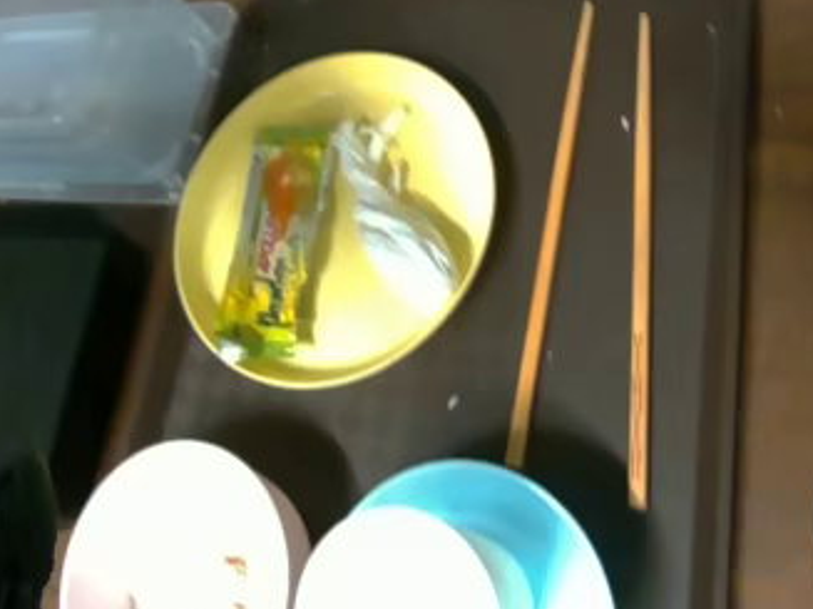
How far is the light-blue bowl near (486, 498) laterally from where the fingertips are?
Answer: right by 0.025 meters
Along the approach axis, how far is the light-blue bowl near (486, 498) ahead of the jaws?
Answer: 0.169 meters
After a 0.5 meters push forward along its pointing axis, is the end effector still shy of the white bowl near (182, 515)? Return a boolean.
Answer: false
How far ahead of your fingertips is the plate near (369, 329), counting only the way the gripper faces?
Answer: 0.275 meters
What planar nudge makes the fingers point straight at the white bowl near (182, 515)?
Answer: left by 0.117 meters, down by 0.223 meters
Need the left-right offset of the plate near (369, 329) wrt the fingertips.
Answer: left by 0.028 meters
